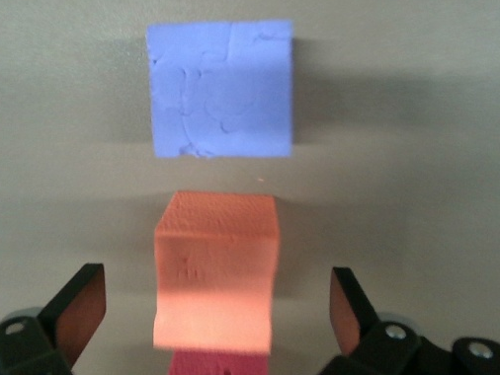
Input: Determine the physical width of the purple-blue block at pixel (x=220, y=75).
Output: 60 mm.
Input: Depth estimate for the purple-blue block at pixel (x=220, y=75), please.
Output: 164 mm.
